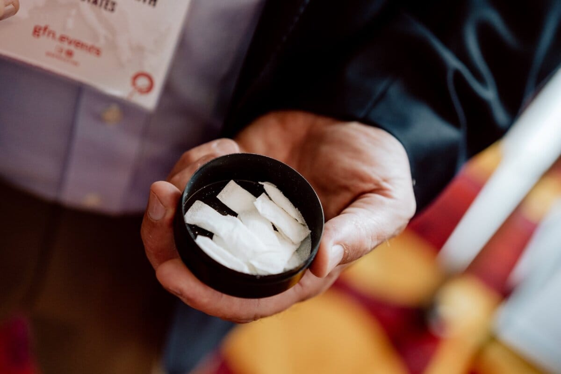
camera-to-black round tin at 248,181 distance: 0.32 metres.
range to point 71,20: 0.35 metres.
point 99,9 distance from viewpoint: 0.34 metres.
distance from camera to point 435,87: 0.39 metres.
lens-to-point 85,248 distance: 0.46 metres.
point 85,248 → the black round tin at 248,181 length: 0.20 metres.
